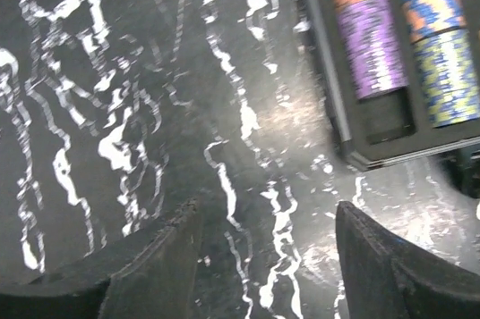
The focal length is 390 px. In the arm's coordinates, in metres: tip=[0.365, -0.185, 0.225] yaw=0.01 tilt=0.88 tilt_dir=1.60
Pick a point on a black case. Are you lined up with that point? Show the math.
Black case: pixel (387, 135)
Where the gripper would land, going straight down: (273, 181)
Offset right in the picture ≈ 0.094 m
Offset up in the picture ≈ 0.040 m
Picture right, in the arm's axes = (cos(yaw), sin(yaw)) = (cos(0.01), sin(0.01)) = (1.000, 0.010)
Picture up, in the arm's axes = (-sin(yaw), cos(yaw)) = (-0.010, 1.000)
Move = offset right · picture right + offset up · picture up = 0.094 · (1.000, 0.010) + 0.040 · (-0.010, 1.000) = (0.094, 0.041) m
Target = tip + move = (0.365, -0.185) + (0.094, 0.041) = (0.459, -0.144) m
Length of the move = √(0.094² + 0.041²) = 0.103 m
Lined up (within 0.02 m)? 0.103 ≥ 0.02, so no
